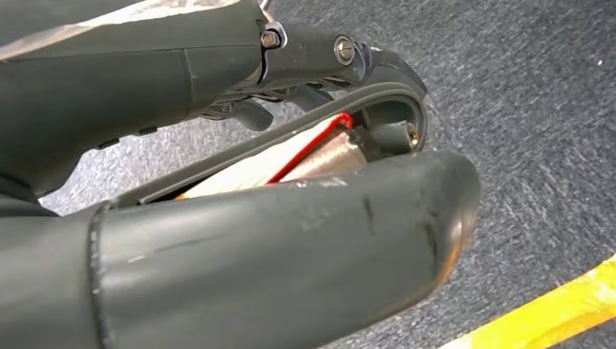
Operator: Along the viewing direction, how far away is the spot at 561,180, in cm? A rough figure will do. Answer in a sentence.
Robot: The picture puts the spot at 561,180 at a depth of 57 centimeters.
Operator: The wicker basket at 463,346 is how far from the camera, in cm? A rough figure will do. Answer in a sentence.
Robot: I don't see the wicker basket anywhere in the frame.
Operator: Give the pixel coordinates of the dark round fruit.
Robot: I don't see any dark round fruit in this image.
